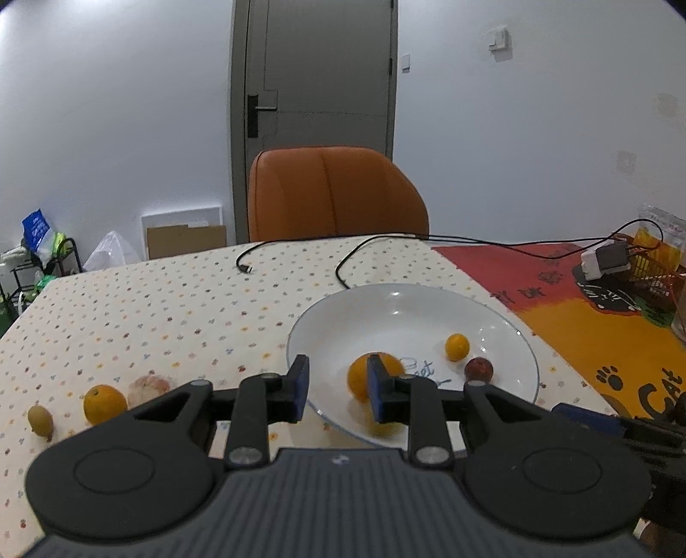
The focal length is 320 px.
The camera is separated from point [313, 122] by 59 inches.
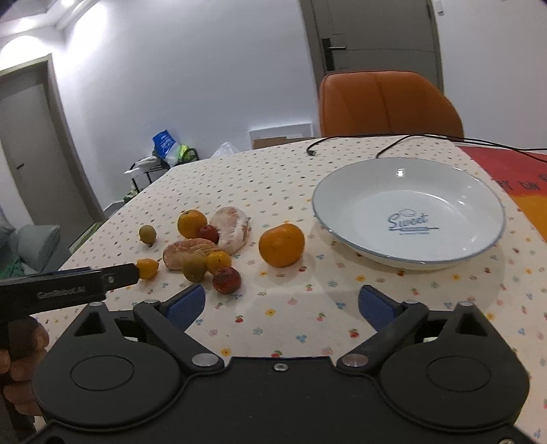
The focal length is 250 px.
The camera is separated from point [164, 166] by 74 inches.
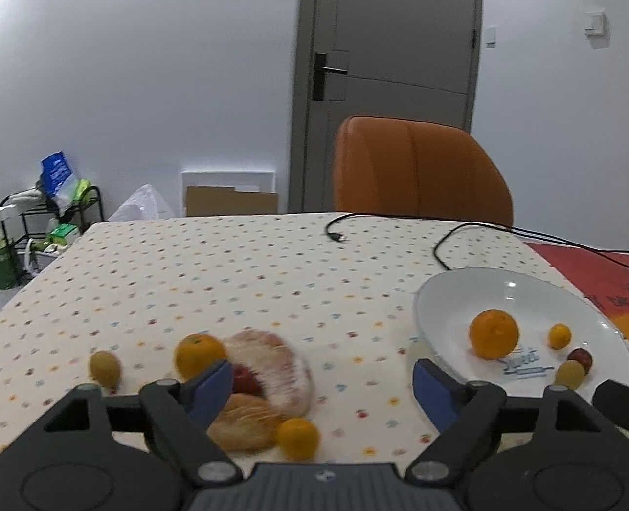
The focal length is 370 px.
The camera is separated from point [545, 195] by 44 inches.
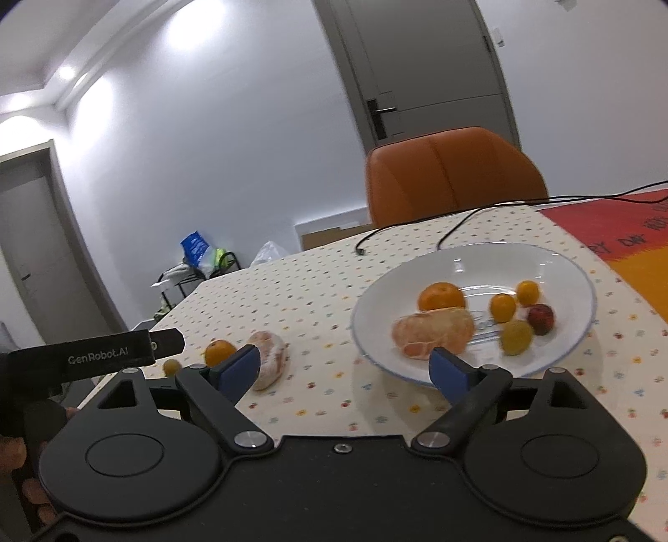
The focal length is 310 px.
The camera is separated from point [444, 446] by 2 inches.
